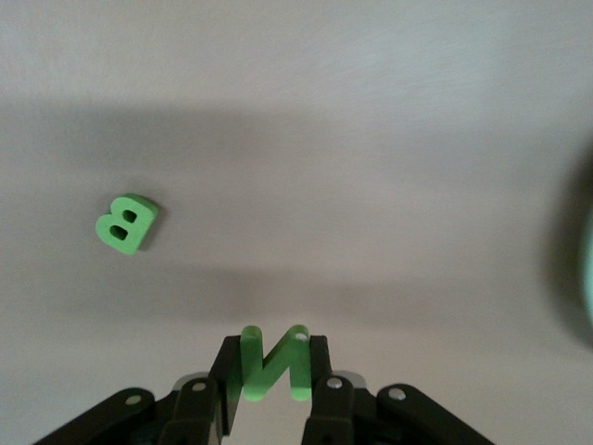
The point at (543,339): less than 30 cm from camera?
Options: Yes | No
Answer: Yes
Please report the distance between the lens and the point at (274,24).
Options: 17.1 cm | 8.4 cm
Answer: 17.1 cm
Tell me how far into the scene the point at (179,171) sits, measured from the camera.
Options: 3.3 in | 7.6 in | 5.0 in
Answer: 7.6 in
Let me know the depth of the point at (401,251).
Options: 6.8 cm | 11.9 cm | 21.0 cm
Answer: 21.0 cm
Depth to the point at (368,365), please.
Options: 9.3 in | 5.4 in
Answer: 9.3 in
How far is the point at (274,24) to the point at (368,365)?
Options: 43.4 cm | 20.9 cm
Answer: 20.9 cm
